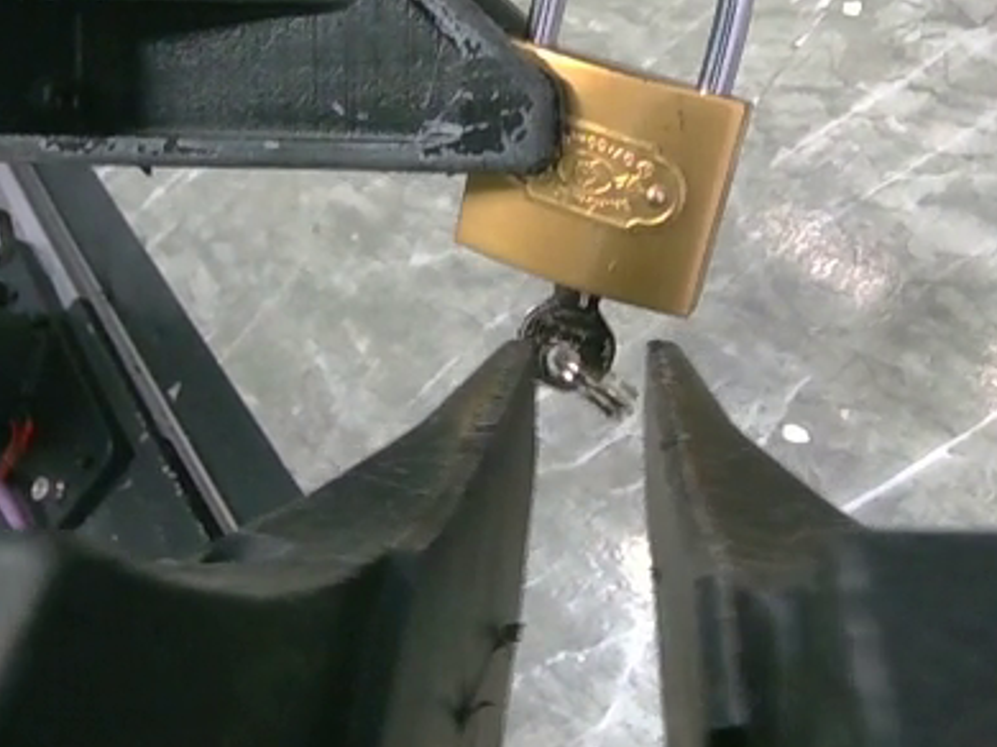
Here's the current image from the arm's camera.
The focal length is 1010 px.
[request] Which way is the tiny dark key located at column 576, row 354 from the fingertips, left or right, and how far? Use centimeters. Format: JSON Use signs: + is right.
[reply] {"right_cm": -0.2}
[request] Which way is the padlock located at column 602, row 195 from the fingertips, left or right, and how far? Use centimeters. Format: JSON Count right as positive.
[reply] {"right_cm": 0.2}
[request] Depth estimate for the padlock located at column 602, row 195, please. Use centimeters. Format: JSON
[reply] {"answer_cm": 13.6}
